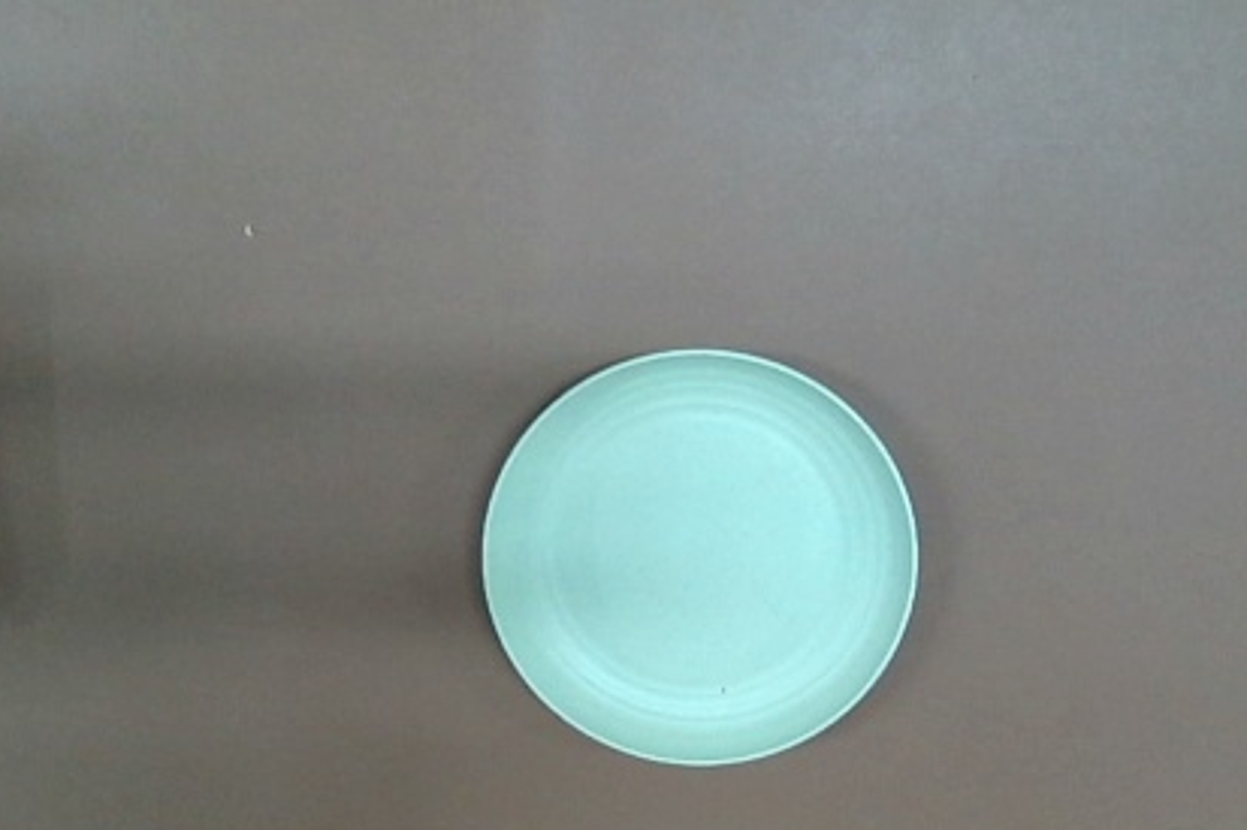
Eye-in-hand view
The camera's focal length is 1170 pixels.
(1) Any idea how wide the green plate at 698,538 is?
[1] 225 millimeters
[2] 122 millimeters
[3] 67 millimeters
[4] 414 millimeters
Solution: 1
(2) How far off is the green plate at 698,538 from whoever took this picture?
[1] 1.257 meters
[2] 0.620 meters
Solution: 2
